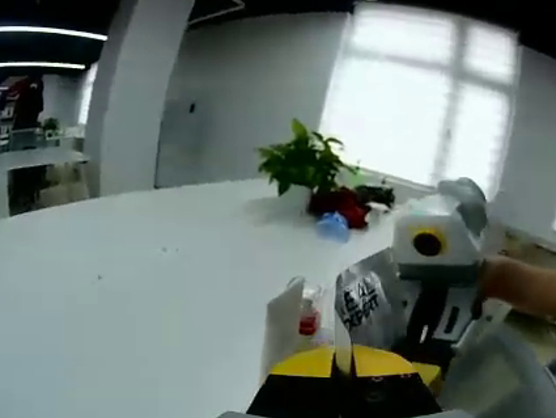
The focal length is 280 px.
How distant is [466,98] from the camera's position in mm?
1849

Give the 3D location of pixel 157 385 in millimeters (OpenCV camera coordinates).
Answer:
(-167, 215, 279)

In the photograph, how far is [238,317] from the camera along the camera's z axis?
1.489ft

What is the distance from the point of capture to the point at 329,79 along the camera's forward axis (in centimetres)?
235.1

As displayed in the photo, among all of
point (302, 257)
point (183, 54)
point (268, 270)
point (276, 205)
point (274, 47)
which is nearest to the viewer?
point (268, 270)

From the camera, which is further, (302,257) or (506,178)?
(506,178)

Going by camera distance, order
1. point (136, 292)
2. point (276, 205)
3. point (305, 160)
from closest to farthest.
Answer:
1. point (136, 292)
2. point (305, 160)
3. point (276, 205)

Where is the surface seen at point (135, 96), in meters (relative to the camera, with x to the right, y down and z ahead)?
(-1.409, -1.068, 2.254)

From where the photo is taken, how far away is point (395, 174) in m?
2.208

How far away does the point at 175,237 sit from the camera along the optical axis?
2.401 feet

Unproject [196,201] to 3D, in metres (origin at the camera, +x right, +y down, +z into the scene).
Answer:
(-0.335, -0.035, 1.110)

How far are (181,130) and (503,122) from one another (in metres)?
3.337

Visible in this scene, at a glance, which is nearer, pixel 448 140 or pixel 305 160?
pixel 305 160

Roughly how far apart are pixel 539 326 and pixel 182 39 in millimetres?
5216

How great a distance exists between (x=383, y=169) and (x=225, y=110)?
1739 millimetres

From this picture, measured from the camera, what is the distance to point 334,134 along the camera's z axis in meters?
2.410

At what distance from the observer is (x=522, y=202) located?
167.0 centimetres

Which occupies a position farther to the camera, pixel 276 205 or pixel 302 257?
pixel 276 205

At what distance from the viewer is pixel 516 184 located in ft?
5.556

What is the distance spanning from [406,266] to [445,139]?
2.277 m

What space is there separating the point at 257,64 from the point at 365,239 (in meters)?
2.384

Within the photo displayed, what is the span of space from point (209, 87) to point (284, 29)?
3.352 feet

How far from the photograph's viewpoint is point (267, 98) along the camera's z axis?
2619mm
